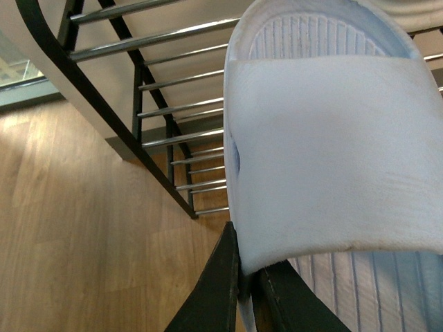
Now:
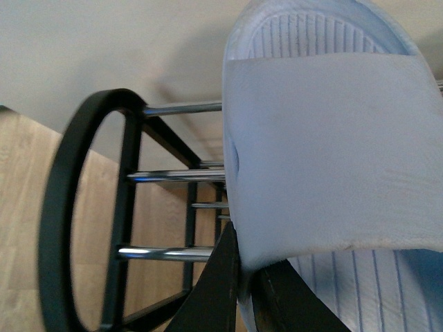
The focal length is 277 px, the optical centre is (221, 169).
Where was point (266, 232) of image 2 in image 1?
moved
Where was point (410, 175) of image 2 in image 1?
moved
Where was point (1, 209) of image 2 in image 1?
out of view
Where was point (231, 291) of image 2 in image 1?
on the gripper
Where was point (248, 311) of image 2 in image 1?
on the gripper
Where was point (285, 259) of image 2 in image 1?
on the gripper
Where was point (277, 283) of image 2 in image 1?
on the gripper
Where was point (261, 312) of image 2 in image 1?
on the gripper
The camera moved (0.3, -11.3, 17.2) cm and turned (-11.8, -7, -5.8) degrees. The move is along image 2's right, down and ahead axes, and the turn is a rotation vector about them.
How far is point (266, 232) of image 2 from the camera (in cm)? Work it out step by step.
Same point in image 1: it moved, so can't triangulate
Depth: about 7.4 cm
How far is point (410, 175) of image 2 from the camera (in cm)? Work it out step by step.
Same point in image 1: it moved, so can't triangulate
Depth: about 7.7 cm
